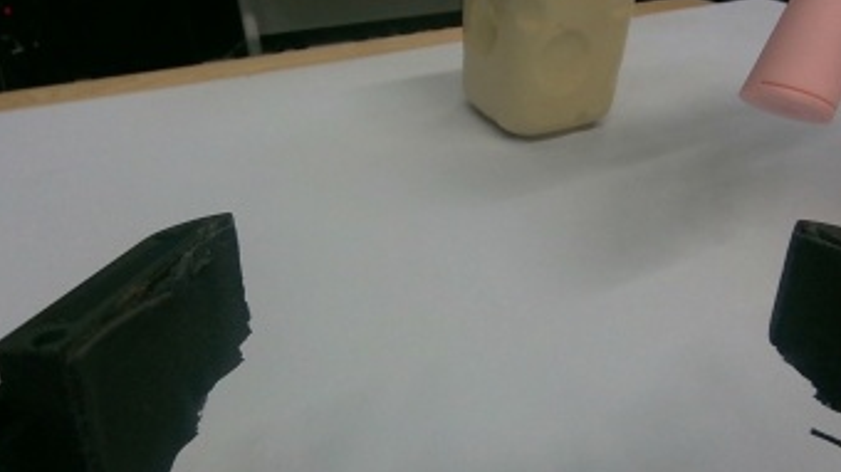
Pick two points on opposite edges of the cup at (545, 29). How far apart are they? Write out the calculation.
Physical size ≈ 9.6 cm
Edges: (466, 29), (627, 29)
Apparent size = 627 - 466 = 161 px
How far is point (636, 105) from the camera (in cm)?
38.6
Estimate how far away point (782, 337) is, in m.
0.087
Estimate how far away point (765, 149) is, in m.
0.335
